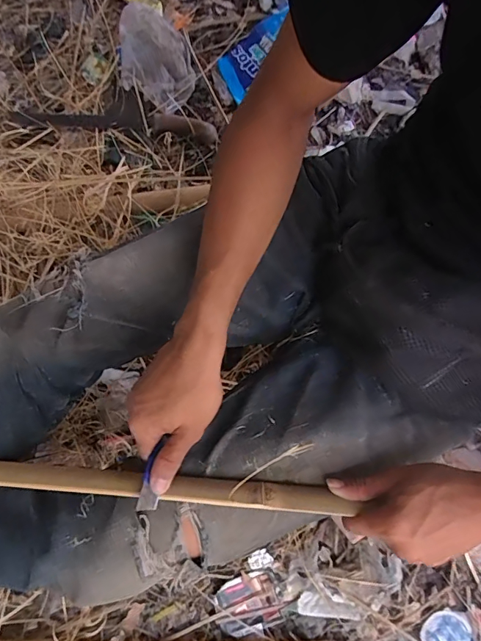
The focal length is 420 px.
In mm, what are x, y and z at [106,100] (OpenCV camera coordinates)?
(-274, -443, 843)

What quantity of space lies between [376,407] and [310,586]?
34.7 centimetres

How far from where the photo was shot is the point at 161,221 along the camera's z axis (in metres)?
0.715

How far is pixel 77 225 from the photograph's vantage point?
2.239ft

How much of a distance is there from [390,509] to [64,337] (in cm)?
35.8

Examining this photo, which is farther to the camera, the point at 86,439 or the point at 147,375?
the point at 86,439

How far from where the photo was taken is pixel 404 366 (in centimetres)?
40.3

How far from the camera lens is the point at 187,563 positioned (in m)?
0.400

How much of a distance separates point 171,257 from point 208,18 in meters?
0.691

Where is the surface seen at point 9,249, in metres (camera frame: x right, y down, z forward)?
(-0.381, -0.116, 0.668)

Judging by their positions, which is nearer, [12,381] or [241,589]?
[12,381]

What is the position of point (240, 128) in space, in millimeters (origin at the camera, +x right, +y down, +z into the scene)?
(-2, -179, 401)

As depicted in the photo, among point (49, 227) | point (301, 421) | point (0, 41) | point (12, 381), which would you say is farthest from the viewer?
point (0, 41)

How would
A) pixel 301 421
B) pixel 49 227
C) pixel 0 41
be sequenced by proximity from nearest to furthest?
pixel 301 421, pixel 49 227, pixel 0 41

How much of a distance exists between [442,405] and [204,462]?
23.4 cm

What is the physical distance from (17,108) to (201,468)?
2.655 ft

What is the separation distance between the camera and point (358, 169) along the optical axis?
19.08 inches

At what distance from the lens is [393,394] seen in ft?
1.468

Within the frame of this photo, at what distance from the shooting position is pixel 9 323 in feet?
1.499

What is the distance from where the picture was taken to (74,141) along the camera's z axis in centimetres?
79.7

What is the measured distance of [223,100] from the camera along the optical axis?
85.2cm

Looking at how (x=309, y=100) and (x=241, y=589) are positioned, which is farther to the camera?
(x=241, y=589)

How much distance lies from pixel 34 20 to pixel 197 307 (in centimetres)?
89.5
